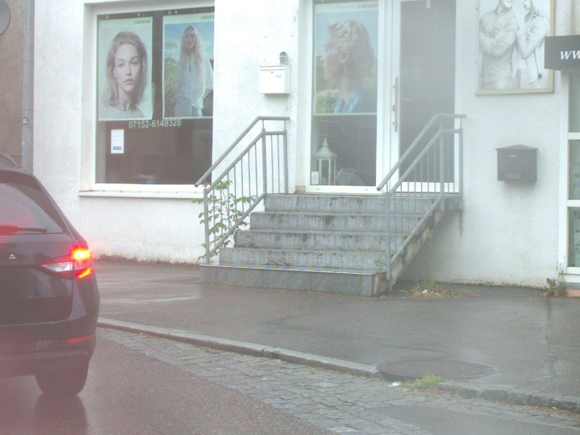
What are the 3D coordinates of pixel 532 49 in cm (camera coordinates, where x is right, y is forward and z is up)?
(250, 1595, 173)

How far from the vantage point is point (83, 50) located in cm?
1970

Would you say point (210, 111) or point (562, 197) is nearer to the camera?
point (562, 197)

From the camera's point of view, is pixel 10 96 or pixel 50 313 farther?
pixel 10 96

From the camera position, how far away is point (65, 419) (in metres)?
8.33

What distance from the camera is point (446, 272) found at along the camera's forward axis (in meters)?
16.6

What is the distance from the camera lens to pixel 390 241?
15.4 meters

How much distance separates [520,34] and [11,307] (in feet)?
29.6

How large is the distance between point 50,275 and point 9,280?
25 cm

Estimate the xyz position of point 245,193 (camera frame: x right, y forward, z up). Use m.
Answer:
(-0.52, 18.16, 0.28)

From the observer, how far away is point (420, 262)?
15486 millimetres

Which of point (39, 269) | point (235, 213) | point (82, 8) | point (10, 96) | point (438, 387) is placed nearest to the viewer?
point (39, 269)

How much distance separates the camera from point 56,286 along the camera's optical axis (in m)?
8.46

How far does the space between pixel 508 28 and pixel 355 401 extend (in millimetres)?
7452

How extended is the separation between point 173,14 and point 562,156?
5.84 metres

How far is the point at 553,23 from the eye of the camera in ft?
51.9

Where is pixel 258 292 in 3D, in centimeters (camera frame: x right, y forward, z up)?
(-32, 1569, -76)

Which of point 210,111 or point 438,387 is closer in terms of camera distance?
point 438,387

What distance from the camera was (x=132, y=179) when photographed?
20.2 meters

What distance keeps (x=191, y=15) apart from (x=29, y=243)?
1094cm

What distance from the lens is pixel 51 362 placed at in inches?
326

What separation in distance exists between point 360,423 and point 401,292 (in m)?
6.45

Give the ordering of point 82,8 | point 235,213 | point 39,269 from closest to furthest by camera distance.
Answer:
point 39,269 < point 235,213 < point 82,8
